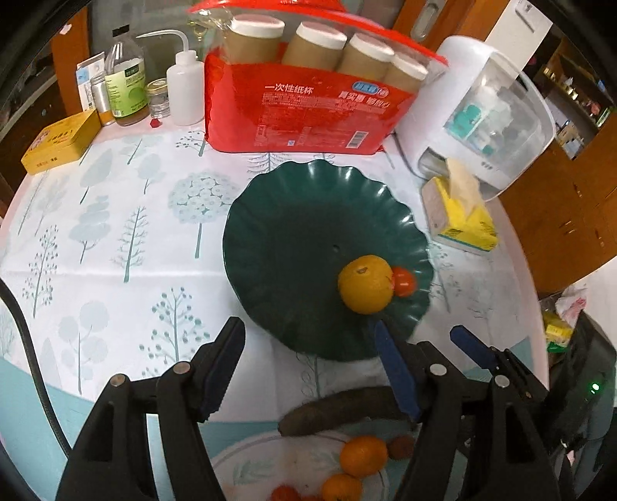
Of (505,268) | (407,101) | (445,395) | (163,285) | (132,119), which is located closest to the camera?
(445,395)

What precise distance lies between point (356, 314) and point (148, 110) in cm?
47.6

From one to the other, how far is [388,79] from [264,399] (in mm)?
391

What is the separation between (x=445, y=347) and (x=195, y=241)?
32.4 cm

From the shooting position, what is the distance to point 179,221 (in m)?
0.238

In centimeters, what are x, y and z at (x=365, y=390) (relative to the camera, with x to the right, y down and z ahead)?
(5.3, 11.6, 18.7)

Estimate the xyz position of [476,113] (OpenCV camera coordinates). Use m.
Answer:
(0.322, -0.281, 0.298)

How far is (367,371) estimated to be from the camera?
0.220 meters

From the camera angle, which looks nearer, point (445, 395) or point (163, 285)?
point (445, 395)

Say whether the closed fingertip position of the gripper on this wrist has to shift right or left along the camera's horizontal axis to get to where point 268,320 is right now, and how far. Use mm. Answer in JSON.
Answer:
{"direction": "left", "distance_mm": 32}

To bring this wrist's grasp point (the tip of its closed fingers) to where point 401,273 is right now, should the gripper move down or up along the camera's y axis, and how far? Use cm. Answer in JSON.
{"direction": "up", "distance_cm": 2.1}

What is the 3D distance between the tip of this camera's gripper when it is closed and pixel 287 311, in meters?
0.089

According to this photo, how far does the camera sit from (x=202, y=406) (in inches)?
2.42

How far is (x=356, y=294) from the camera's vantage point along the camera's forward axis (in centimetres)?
20.7

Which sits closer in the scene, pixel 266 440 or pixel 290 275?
pixel 266 440

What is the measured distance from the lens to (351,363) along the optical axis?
0.220m

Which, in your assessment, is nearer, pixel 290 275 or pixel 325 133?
pixel 290 275

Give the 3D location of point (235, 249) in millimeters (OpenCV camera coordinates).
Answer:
(-68, -11, 218)

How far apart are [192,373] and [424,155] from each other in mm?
423

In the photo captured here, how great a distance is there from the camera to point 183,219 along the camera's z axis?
24.0cm

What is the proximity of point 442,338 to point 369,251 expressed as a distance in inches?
5.88

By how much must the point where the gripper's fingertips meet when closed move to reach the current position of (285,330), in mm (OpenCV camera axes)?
(-19, 25, 69)

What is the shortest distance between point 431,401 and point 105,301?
0.278 m

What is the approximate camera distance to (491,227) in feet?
0.990

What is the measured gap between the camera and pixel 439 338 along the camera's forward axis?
0.255 meters

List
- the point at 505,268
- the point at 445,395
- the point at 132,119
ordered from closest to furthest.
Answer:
the point at 445,395 < the point at 132,119 < the point at 505,268

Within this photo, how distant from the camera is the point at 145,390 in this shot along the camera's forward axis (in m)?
0.063
